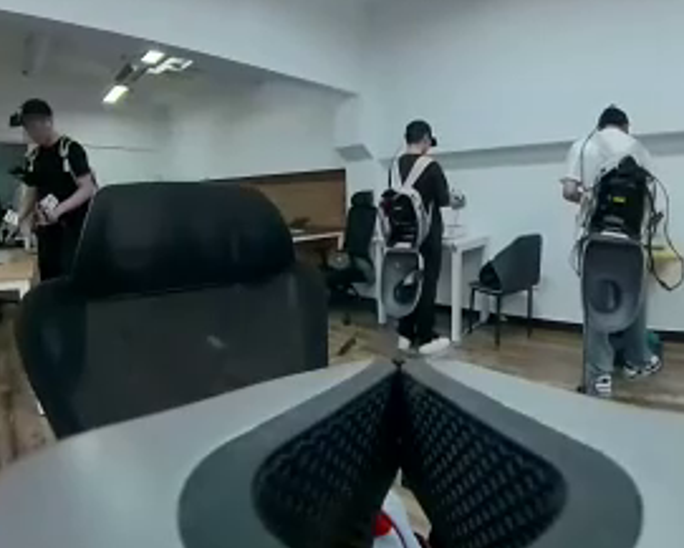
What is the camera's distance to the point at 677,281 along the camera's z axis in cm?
205.9

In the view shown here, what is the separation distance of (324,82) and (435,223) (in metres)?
1.676

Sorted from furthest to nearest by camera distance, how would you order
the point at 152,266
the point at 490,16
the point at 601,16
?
the point at 490,16 > the point at 601,16 > the point at 152,266

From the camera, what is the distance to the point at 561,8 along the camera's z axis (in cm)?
203.2

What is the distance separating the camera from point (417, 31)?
2894mm

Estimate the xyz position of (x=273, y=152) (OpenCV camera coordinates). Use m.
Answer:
(-0.890, -1.491, 4.645)

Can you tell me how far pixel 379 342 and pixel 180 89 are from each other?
518.6cm

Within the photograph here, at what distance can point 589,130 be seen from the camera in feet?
7.179

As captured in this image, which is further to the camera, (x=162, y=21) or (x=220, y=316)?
(x=162, y=21)

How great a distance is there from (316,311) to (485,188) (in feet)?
8.547

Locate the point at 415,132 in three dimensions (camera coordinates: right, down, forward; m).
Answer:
(0.506, -0.990, 2.518)

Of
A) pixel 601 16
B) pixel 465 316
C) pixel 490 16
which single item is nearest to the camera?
pixel 601 16

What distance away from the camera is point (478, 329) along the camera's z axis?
3.032 meters

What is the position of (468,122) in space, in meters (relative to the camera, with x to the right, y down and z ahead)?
(1.025, -1.220, 2.815)

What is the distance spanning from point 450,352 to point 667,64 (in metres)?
2.524

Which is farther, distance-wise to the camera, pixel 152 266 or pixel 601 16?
pixel 601 16

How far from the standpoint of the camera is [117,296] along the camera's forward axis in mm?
554

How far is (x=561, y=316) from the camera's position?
2748mm

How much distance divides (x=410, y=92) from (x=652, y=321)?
2.760 meters

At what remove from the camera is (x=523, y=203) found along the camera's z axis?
2.740 meters

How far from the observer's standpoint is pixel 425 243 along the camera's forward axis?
243.2 cm

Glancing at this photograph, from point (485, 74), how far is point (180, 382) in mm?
2983

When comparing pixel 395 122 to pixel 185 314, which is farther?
pixel 395 122
